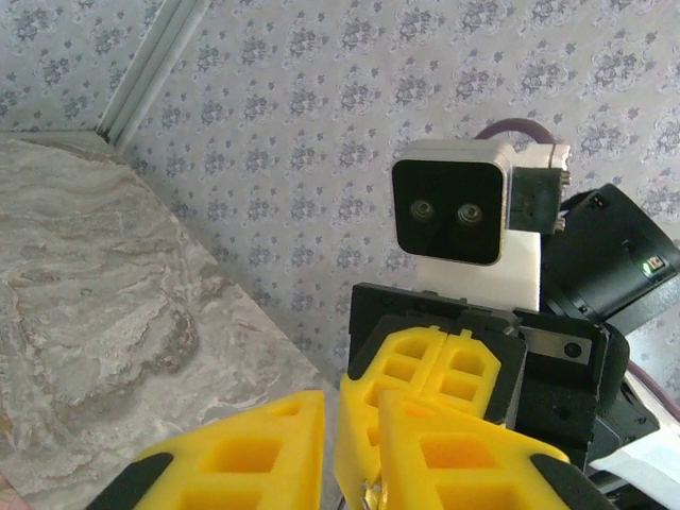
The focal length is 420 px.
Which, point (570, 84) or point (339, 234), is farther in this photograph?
point (339, 234)

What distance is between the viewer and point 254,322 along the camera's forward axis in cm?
69.9

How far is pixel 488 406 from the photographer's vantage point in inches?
4.66

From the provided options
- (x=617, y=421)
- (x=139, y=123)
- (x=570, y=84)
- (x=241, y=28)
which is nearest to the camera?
(x=617, y=421)

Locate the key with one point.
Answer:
(368,497)

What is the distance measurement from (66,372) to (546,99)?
0.678 metres

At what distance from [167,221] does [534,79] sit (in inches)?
24.01

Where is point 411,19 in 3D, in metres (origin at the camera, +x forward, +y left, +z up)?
(0.588, -0.095, 0.335)

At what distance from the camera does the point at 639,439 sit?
0.258m

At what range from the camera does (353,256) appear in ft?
2.348

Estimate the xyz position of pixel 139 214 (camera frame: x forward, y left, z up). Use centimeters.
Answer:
(68.0, 33.7, 6.8)

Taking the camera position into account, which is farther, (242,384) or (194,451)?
(242,384)

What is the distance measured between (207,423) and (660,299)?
49.4cm

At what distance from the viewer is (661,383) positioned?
0.610m

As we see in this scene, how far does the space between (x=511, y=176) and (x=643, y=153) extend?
0.534 meters

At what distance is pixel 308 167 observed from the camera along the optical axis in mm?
698

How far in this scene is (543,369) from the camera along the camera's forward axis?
0.162 meters

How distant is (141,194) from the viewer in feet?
2.338
